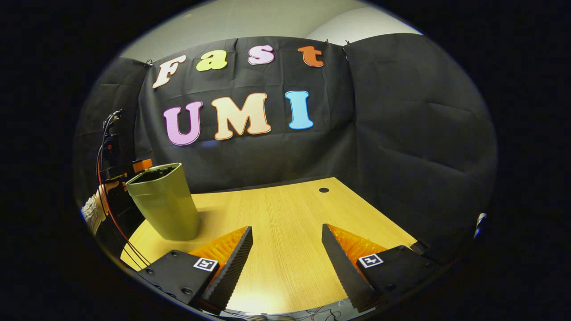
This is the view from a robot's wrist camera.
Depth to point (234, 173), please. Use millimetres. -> 895 mm.
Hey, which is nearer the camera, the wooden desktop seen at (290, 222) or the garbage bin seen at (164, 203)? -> The garbage bin.
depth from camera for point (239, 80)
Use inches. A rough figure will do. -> 28 in.
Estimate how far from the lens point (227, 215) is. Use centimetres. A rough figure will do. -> 60 cm.
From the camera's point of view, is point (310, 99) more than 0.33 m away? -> Yes.
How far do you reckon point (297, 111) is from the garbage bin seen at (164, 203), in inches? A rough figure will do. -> 35 in.
